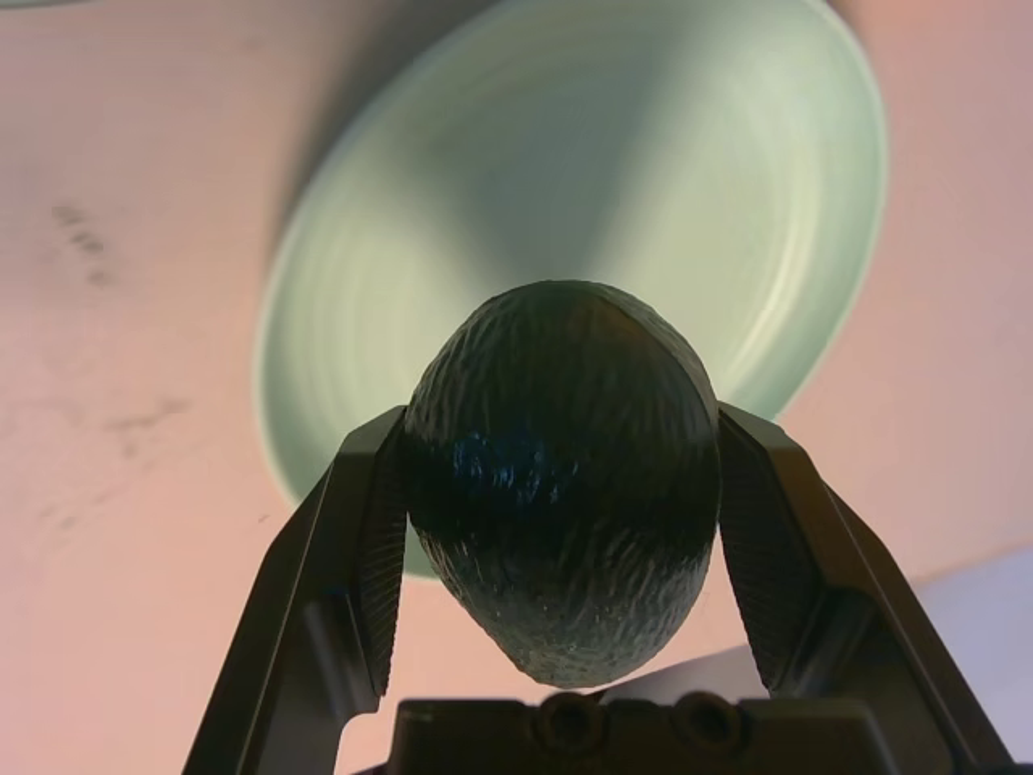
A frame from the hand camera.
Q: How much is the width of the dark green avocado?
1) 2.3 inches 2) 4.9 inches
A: 1
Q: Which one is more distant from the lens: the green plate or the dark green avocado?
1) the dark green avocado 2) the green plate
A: 2
